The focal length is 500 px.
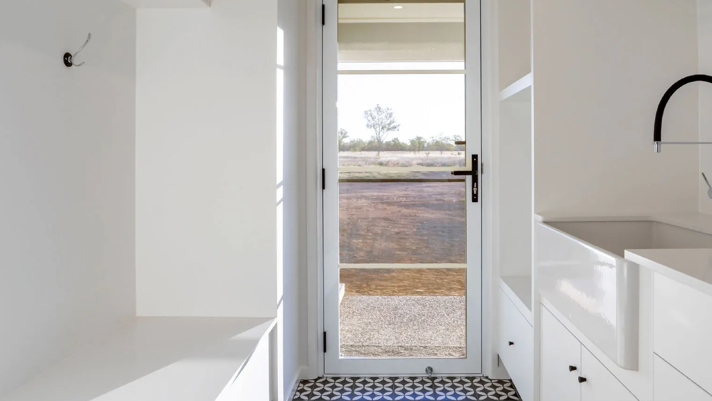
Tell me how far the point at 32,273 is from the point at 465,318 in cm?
192

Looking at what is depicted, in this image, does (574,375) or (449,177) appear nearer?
(574,375)

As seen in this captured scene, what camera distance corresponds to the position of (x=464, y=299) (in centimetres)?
267

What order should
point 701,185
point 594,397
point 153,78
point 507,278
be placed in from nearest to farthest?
point 594,397, point 701,185, point 153,78, point 507,278

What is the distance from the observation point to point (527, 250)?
252 cm

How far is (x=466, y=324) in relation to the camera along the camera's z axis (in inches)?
105

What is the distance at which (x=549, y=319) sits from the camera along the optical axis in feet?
5.85

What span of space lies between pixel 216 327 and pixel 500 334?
1.40 meters

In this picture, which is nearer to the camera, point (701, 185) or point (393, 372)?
point (701, 185)

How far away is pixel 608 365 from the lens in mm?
1312

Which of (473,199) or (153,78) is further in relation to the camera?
(473,199)

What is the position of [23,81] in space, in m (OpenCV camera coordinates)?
(-0.92, -0.34, 1.49)

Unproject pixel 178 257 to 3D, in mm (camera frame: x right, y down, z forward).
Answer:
(-707, 224, 2130)

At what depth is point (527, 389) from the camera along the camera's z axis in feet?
6.55

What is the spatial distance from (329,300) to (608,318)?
1.69m

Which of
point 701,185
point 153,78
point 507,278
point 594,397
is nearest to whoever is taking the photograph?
point 594,397

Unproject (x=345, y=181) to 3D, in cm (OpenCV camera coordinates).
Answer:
(-5, -11, 269)

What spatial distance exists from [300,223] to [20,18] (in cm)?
144

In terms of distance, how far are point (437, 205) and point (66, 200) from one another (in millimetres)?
1657

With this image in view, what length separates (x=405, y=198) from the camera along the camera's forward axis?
268 centimetres

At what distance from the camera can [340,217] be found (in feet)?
8.84

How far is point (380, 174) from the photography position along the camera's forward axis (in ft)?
8.79

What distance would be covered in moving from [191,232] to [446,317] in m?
1.37
